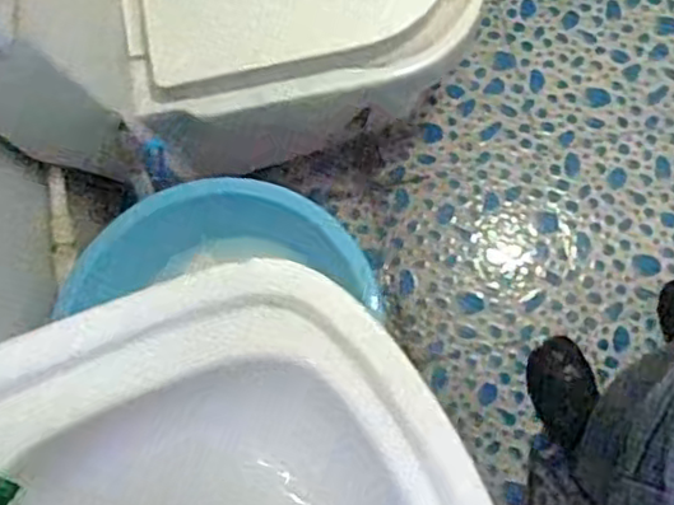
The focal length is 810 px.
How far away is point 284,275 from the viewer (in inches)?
21.28

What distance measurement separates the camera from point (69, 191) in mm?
1134

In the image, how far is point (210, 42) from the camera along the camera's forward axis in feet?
3.428

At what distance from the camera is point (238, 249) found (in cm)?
113.1

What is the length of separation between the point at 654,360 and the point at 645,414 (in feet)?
0.289

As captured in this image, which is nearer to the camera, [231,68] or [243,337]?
[243,337]

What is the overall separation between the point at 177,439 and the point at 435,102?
3.253ft

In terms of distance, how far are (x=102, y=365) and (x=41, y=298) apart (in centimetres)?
58.1

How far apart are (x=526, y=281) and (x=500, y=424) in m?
0.244

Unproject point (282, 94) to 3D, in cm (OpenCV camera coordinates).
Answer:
(-7.3, -21.2, 107.2)

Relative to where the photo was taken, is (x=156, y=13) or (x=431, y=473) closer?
(x=431, y=473)

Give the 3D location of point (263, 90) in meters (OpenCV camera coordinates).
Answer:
(-0.098, -0.216, 1.065)

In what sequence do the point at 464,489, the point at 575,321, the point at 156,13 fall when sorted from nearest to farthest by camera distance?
the point at 464,489 → the point at 156,13 → the point at 575,321

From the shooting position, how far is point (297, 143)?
1.437 metres

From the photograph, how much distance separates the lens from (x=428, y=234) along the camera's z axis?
143.6cm

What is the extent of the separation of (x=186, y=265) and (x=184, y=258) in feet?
0.034

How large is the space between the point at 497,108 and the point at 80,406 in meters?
1.070

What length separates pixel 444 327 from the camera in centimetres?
141.0

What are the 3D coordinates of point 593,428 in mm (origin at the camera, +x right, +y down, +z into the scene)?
(427, 289, 1364)

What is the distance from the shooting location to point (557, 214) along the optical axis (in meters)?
1.436

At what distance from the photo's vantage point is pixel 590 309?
1.394m

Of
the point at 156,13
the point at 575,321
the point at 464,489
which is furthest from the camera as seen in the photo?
the point at 575,321

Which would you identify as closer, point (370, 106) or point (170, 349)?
point (170, 349)
